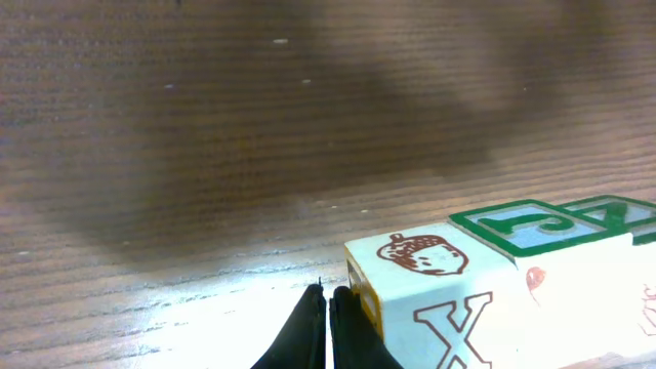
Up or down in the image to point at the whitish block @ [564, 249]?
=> up
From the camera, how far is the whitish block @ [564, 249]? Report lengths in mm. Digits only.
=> 81
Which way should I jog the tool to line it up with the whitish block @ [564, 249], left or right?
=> right
